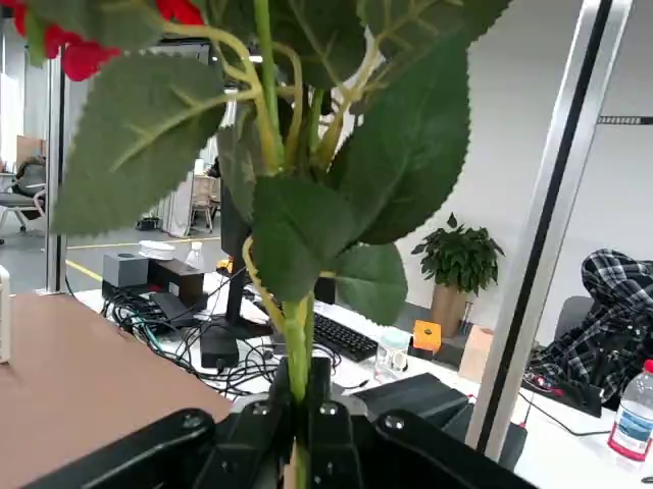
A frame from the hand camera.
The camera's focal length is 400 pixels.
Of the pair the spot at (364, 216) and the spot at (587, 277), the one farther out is the spot at (587, 277).
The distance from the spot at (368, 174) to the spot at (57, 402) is 80.5 cm.
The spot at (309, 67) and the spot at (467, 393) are 100.6 cm apart.
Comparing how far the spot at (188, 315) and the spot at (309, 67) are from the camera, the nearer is the spot at (309, 67).
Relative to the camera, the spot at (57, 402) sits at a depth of 67.9 cm.
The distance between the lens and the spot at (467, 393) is 96.0 cm.
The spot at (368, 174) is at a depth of 9.7 cm.
